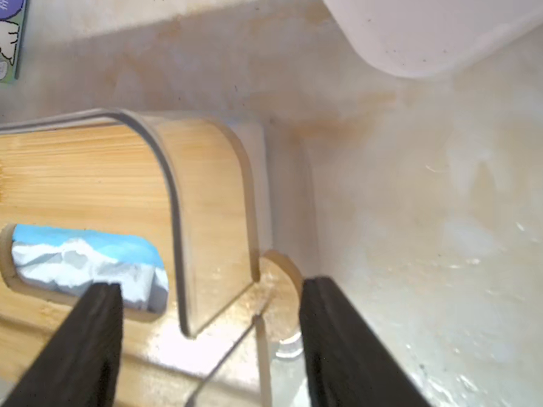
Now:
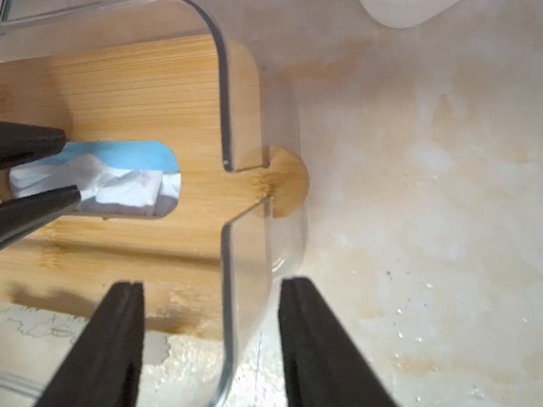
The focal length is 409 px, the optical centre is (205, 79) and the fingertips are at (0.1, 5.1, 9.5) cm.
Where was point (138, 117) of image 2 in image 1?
[122, 208]
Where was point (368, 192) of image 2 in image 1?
[396, 271]
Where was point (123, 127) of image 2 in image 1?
[108, 217]
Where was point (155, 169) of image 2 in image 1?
[145, 263]
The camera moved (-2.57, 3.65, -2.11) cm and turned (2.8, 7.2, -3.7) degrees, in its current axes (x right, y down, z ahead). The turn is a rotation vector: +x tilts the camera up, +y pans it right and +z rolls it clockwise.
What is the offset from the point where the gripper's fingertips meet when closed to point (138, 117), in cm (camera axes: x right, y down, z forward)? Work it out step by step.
In image 1: (122, 208)
Lens distortion: small
With the camera's turn undone = (122, 208) rotated by (-2.8, -7.2, 3.7) degrees = (55, 228)
Parallax in y = 228 - 117 = 111 px
Pixels from centre = 228 - 79 = 149 px
Depth = (focal length * move down - pixels from centre * move ahead) / parallax = (409 * 3.65 - 149 * (-2.11)) / 111 = (1492.85 - (-314.39)) / 111 = 1807.24 / 111 = 16.3 cm
Right of the camera = (x - centre x) * depth / focal length = (138 - 205) * 16.3 / 409 = -2.7 cm
Down from the camera = (y - centre y) * depth / focal length = (117 - 79) * 16.3 / 409 = 1.5 cm
Offset = (right, down, depth) - fingertips = (-2.7, 1.5, 16.3) - (0.1, 5.1, 9.5) = (-2.8, -3.6, 6.8) cm
Is that point where the fingertips would close? no
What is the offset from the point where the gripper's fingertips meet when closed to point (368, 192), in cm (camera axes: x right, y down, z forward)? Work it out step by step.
In image 1: (396, 271)
Lens distortion: small
With the camera's turn undone = (396, 271) rotated by (-2.8, -7.2, 3.7) degrees = (328, 296)
Parallax in y = 296 - 192 = 104 px
Pixels from centre = 296 - 79 = 217 px
Depth = (focal length * move down - pixels from centre * move ahead) / parallax = (409 * 3.65 - 217 * (-2.11)) / 104 = (1492.85 - (-457.87)) / 104 = 1950.72 / 104 = 18.8 cm
Right of the camera ~ 7.5 cm
Down from the camera ~ 4.8 cm
Offset = (right, down, depth) - fingertips = (7.5, 4.8, 18.8) - (0.1, 5.1, 9.5) = (7.4, -0.3, 9.3) cm
Is that point where the fingertips would close? no
